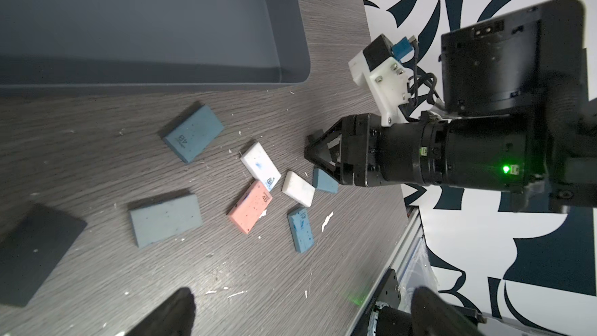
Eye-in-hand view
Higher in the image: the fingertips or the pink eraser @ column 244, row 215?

The pink eraser @ column 244, row 215.

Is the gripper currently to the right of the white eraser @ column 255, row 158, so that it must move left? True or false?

True.

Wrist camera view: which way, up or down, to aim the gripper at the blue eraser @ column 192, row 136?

Up.

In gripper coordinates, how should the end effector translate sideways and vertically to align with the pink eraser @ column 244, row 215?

Left: 2.0 inches, down: 1.7 inches.

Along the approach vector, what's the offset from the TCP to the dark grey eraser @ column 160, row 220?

Approximately 2.7 inches.

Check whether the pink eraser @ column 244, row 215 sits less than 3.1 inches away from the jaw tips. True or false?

False.

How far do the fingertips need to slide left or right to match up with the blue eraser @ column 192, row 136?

Left: 3.4 inches.

